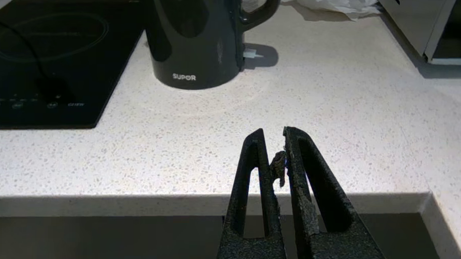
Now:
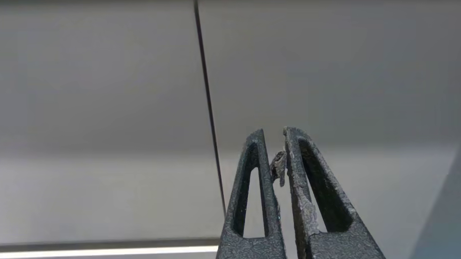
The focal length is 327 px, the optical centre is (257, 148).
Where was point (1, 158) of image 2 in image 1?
out of view
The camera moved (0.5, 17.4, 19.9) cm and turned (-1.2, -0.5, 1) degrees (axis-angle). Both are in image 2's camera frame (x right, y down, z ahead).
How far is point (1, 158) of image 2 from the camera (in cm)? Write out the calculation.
Match in image 1: out of view, so can't triangulate
Estimated depth ≈ 31.7 cm
